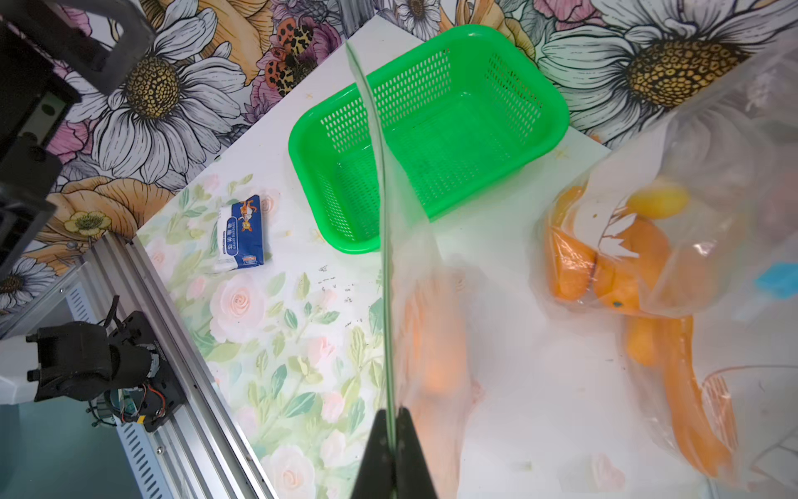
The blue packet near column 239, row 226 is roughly 7 cm across.
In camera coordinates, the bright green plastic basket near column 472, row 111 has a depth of 50 cm.
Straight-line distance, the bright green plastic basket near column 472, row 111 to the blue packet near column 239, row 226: 45 cm.
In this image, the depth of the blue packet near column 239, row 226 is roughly 48 cm.
